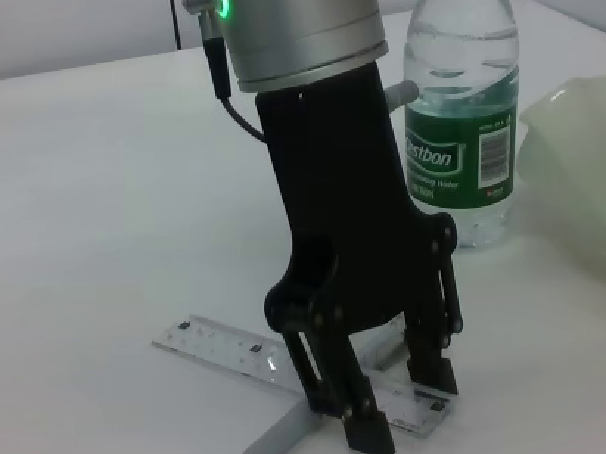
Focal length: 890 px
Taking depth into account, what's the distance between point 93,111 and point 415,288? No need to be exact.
~456 millimeters
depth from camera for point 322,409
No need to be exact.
~378 millimeters
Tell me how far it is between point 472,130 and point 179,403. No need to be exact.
~199 millimeters
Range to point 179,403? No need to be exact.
~402 millimeters
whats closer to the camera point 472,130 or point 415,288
Point 415,288
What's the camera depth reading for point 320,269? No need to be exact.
~322 millimeters
